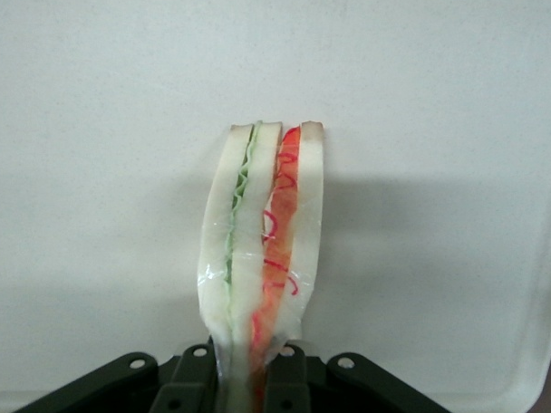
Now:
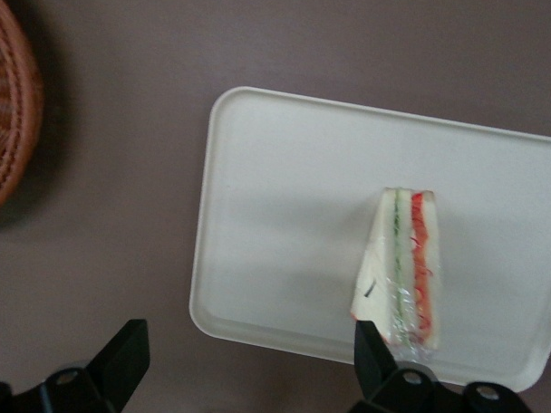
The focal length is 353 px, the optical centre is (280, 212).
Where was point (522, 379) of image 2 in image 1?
[510, 401]
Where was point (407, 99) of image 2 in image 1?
out of view
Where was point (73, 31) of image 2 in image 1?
out of view
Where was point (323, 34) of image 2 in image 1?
out of view
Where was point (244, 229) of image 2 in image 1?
out of view
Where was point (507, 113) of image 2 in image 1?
out of view
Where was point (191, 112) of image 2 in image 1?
out of view
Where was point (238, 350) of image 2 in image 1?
out of view
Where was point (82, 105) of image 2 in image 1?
out of view
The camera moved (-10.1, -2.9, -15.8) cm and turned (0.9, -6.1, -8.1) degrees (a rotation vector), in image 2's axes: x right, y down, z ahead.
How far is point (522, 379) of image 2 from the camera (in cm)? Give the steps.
Match in image 1: (510, 401)
Lens distortion: small
Corrected for the turn = (510, 401) rotated by (-0.9, 6.1, 8.1) degrees = (537, 459)
Disparity in y = 459 − 379 = 80 px
Pixels from centre = 459 − 212 = 247 px
Depth = (focal length × move down − pixels from centre × move ahead) ÷ disparity = (353 × (-2.9) − 247 × (-15.8)) ÷ 80 = (-1023.7 − (-3902.6)) ÷ 80 = 2878.9 ÷ 80 = 36.0 cm
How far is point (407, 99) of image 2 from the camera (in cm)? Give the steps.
Match in image 1: out of view, so can't triangulate
Depth by eye ≈ 32.2 cm
